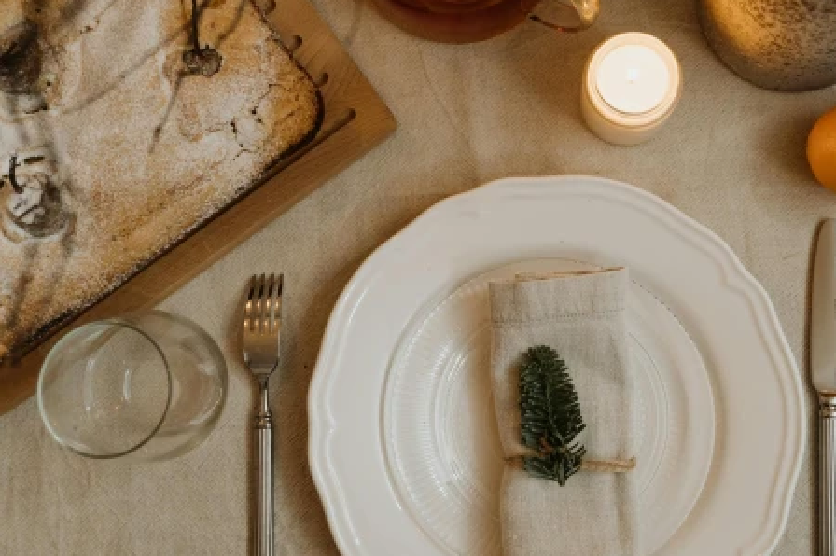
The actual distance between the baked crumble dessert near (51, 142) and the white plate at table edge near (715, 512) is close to 46 cm.
